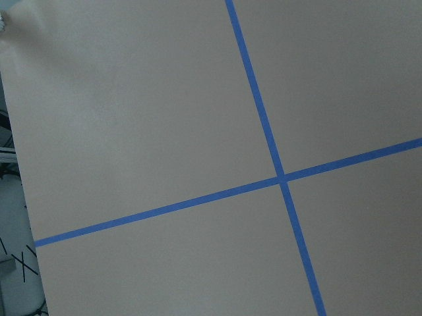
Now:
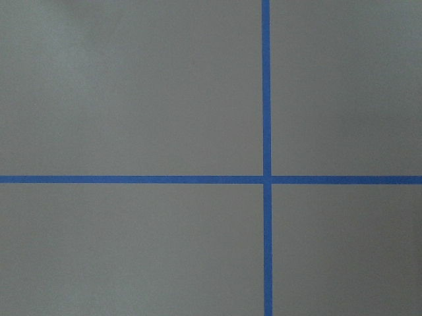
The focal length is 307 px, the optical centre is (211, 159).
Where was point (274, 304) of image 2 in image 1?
[322, 294]
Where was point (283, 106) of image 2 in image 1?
[277, 107]
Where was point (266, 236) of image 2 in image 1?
[295, 232]
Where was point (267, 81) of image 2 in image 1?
[256, 89]
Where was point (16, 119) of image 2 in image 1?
[53, 185]
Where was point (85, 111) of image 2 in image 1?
[107, 162]
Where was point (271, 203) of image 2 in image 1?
[292, 200]
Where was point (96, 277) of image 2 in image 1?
[154, 306]
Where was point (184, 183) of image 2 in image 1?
[208, 202]
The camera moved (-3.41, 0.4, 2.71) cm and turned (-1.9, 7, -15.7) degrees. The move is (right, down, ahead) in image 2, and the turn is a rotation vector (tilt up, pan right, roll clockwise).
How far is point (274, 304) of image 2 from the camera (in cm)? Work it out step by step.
Match in image 1: (322, 294)
Lens distortion: small
With the camera's turn undone = (322, 294) rotated by (1.9, -7, 15.7) degrees = (243, 297)
Disparity in x = 243 - 274 = -31 px
Pixels from centre = 243 - 211 = 32 px
Depth = (focal length * move right - pixels from centre * move ahead) / disparity = (307 * (-3.41) - 32 * 2.71) / (-31) = (-1046.87 - 86.72) / (-31) = -1133.59 / (-31) = 36.6 cm
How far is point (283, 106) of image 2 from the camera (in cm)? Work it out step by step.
Match in image 1: (277, 107)
Lens distortion: small
With the camera's turn undone = (277, 107) rotated by (1.9, -7, 15.7) degrees = (252, 112)
Disparity in x = 252 - 283 = -31 px
Pixels from centre = 252 - 211 = 41 px
Depth = (focal length * move right - pixels from centre * move ahead) / disparity = (307 * (-3.41) - 41 * 2.71) / (-31) = (-1046.87 - 111.11) / (-31) = -1157.98 / (-31) = 37.4 cm
